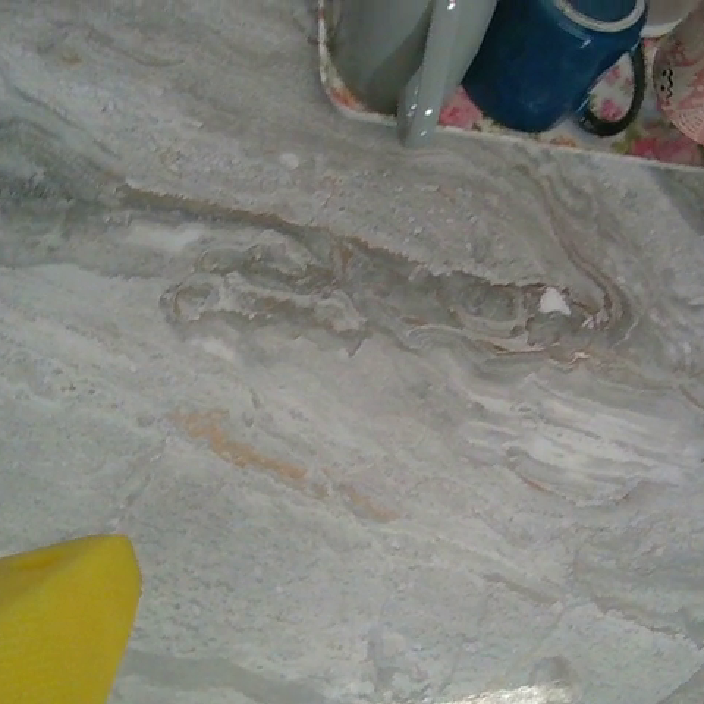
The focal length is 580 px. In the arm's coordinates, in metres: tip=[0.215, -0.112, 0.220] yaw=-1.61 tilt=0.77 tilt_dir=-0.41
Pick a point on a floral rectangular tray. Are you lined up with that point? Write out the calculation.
Floral rectangular tray: at (651, 140)
Going straight down, the gripper lands at: (284, 527)
Offset right in the image ≈ 0.244 m
Offset up in the image ≈ 0.267 m
Image right, in the arm's axes = (cos(yaw), sin(yaw)) = (cos(-1.61), sin(-1.61)) = (-0.039, -0.999)
Image up, in the arm's axes = (-sin(yaw), cos(yaw)) = (0.999, -0.039)
Move = offset right × image right + offset up × image up = 0.244 × (-0.039, -0.999) + 0.267 × (0.999, -0.039) = (0.257, -0.254) m
Goal = tip + move = (0.215, -0.112) + (0.257, -0.254) = (0.472, -0.366) m
Distance to move = √(0.257² + (-0.254)²) = 0.361 m
Lined up (within 0.02 m)? 0.361 ≥ 0.02, so no
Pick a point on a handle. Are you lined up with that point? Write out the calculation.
Handle: at (424, 94)
Going straight down, the gripper lands at: (284, 527)
Offset right in the image ≈ 0.052 m
Offset up in the image ≈ 0.218 m
Image right, in the arm's axes = (cos(yaw), sin(yaw)) = (cos(-1.61), sin(-1.61)) = (-0.039, -0.999)
Image up, in the arm's axes = (-sin(yaw), cos(yaw)) = (0.999, -0.039)
Move = offset right × image right + offset up × image up = 0.052 × (-0.039, -0.999) + 0.218 × (0.999, -0.039) = (0.216, -0.060) m
Goal = tip + move = (0.215, -0.112) + (0.216, -0.060) = (0.431, -0.172) m
Distance to move = √(0.216² + (-0.060)²) = 0.224 m
Lined up (within 0.02 m)? 0.224 ≥ 0.02, so no
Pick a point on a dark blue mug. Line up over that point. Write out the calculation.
Dark blue mug: at (547, 52)
Going straight down, the gripper lands at: (284, 527)
Offset right in the image ≈ 0.119 m
Offset up in the image ≈ 0.252 m
Image right, in the arm's axes = (cos(yaw), sin(yaw)) = (cos(-1.61), sin(-1.61)) = (-0.039, -0.999)
Image up, in the arm's axes = (-sin(yaw), cos(yaw)) = (0.999, -0.039)
Move = offset right × image right + offset up × image up = 0.119 × (-0.039, -0.999) + 0.252 × (0.999, -0.039) = (0.247, -0.129) m
Goal = tip + move = (0.215, -0.112) + (0.247, -0.129) = (0.462, -0.241) m
Distance to move = √(0.247² + (-0.129)²) = 0.279 m
Lined up already (within 0.02 m)? 0.279 ≥ 0.02, so no
